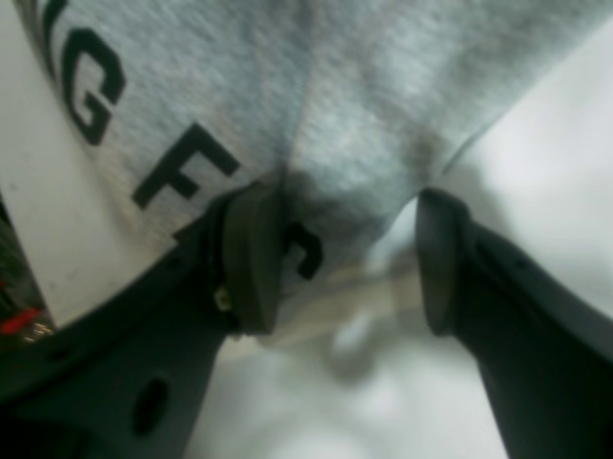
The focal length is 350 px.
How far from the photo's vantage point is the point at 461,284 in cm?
7.9

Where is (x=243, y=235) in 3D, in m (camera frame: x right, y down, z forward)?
(-0.014, 0.001, 0.083)

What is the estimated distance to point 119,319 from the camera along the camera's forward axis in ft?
0.212

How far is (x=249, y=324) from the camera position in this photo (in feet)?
0.302

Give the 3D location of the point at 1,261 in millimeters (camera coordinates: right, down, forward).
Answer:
(-477, 51, 608)

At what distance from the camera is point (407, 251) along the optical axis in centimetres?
13.2

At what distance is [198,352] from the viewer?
0.081 m

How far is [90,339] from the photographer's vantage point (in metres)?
0.060

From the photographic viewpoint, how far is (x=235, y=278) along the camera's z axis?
8.6 cm

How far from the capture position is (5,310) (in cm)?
60.7

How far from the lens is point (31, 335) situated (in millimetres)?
593
